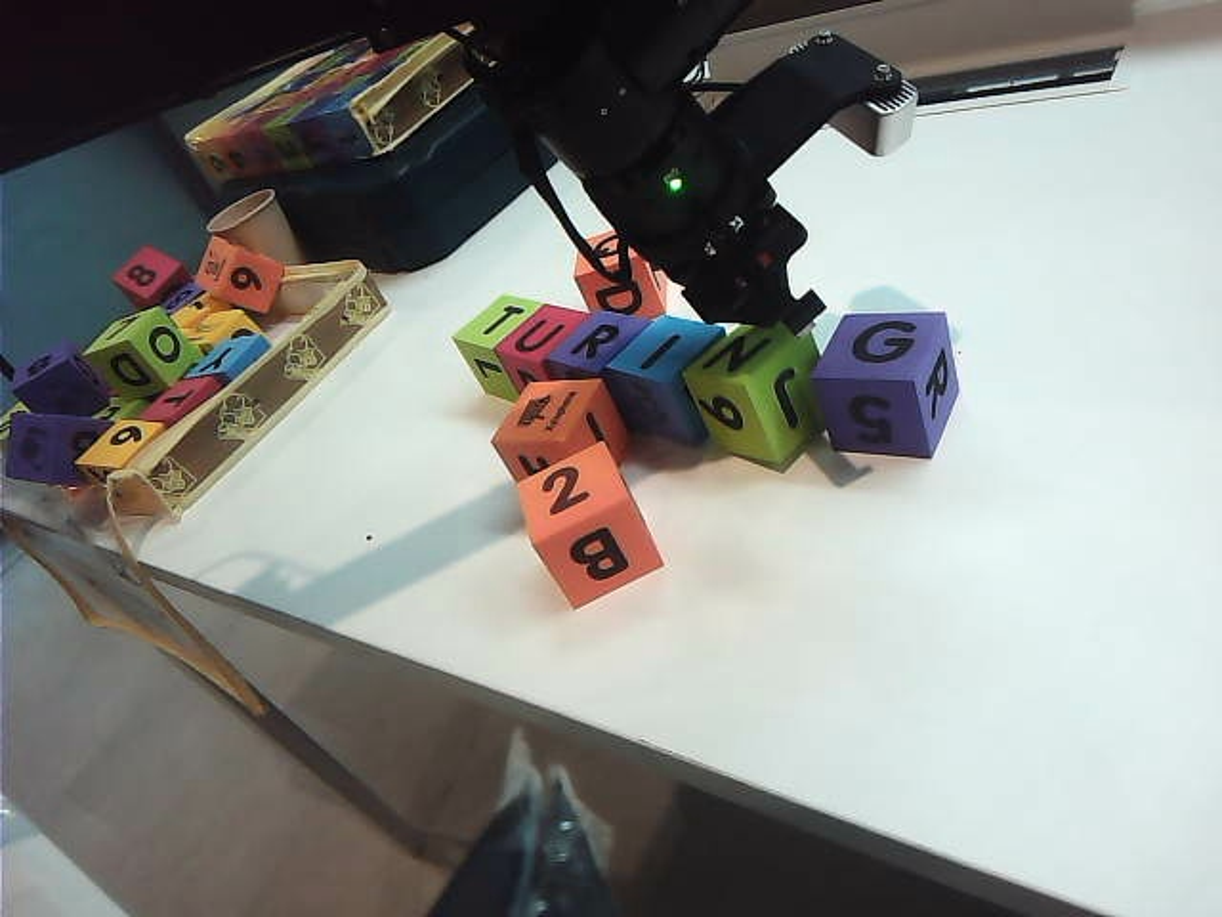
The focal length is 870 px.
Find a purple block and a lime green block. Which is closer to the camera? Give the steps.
Purple block: pixel (884, 381), depth ≈ 39.4 cm
Lime green block: pixel (478, 339), depth ≈ 57.5 cm
Depths: 39.4 < 57.5
Closer: purple block
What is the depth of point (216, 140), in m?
0.969
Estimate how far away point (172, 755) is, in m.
1.709
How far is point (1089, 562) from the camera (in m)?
0.344
